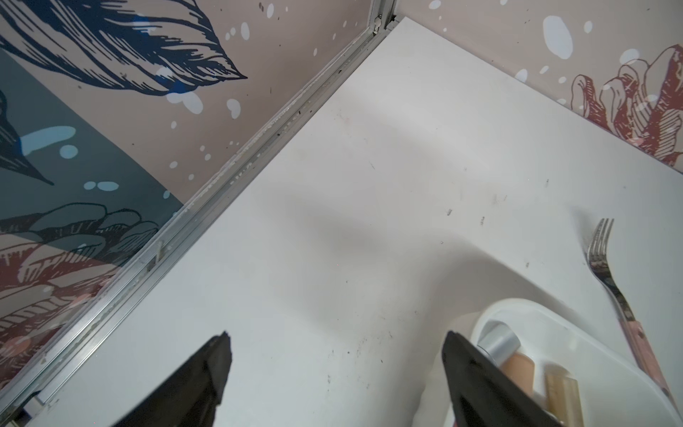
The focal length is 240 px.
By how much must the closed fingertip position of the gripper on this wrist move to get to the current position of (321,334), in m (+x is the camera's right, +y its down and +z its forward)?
(-0.015, 0.057, 0.123)

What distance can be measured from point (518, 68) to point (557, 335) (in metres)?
0.40

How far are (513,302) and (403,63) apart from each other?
33.0cm

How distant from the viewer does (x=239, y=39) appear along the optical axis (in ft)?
0.78

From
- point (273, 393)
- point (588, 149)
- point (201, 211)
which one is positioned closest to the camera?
point (273, 393)

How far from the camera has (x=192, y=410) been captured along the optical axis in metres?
0.07

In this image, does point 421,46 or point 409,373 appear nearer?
point 409,373

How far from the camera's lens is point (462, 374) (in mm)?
81

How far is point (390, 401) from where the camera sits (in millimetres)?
204

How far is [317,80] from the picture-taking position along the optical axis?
1.280 ft

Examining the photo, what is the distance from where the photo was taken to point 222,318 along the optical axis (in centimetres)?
21.6

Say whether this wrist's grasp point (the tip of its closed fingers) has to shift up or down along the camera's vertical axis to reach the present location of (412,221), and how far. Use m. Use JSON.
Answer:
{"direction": "up", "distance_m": 0.037}

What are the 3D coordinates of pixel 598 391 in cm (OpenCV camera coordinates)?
(22.2, 14.6, 20.3)

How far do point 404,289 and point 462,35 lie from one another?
424mm

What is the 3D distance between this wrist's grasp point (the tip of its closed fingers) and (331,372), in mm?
140

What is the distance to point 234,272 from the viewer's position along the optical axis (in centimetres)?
23.1

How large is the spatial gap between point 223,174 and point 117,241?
124mm

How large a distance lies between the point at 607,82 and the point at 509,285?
1.159 ft

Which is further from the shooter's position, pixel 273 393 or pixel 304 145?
pixel 304 145

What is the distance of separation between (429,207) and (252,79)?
0.25 meters

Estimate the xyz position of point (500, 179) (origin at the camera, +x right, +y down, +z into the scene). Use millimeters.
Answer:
(207, -35, 304)

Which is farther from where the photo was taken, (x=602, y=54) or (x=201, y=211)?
(x=602, y=54)

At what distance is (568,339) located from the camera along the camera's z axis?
187mm

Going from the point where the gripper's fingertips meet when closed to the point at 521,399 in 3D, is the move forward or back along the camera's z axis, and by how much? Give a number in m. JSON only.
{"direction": "back", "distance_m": 0.033}

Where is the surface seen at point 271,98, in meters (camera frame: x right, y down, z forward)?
(-0.090, -0.142, 0.330)

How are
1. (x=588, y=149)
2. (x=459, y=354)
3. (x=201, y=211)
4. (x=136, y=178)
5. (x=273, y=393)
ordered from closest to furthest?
1. (x=459, y=354)
2. (x=273, y=393)
3. (x=136, y=178)
4. (x=201, y=211)
5. (x=588, y=149)

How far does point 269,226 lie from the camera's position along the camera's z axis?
251mm
